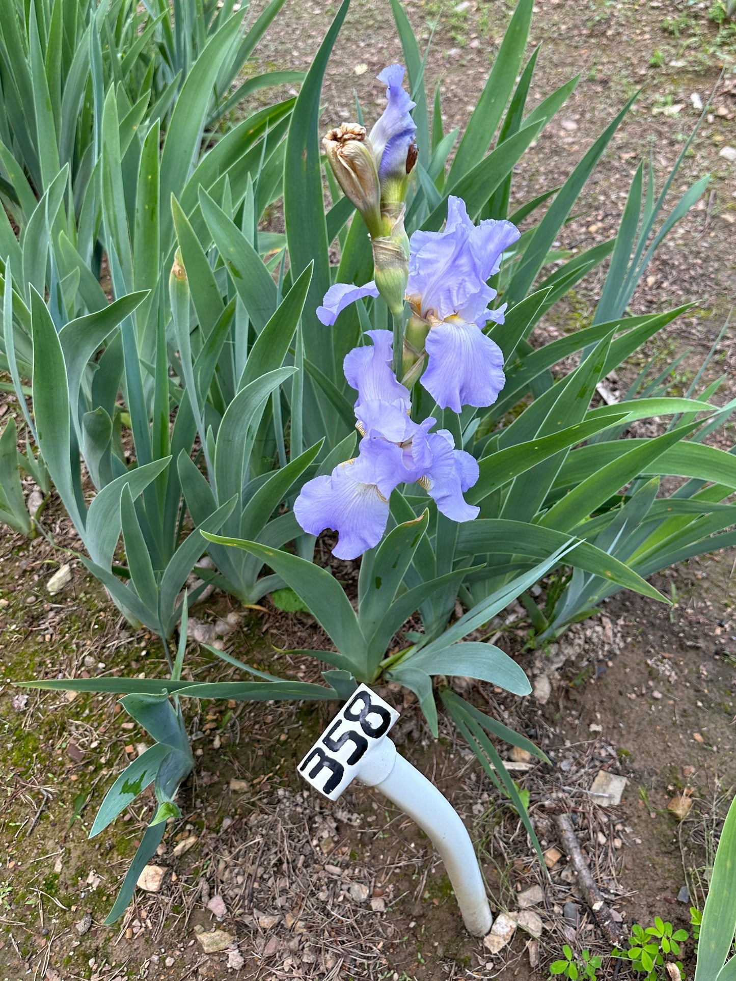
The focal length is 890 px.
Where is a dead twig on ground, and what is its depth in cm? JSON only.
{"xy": [586, 878], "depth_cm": 76.6}
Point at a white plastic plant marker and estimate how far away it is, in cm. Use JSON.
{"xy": [401, 787], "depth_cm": 57.5}
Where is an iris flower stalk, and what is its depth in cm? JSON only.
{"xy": [382, 191], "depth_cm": 51.8}
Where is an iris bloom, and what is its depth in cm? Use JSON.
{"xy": [385, 460], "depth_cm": 52.3}
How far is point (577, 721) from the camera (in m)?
0.87
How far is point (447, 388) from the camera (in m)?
0.52
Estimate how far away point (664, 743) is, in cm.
86.5
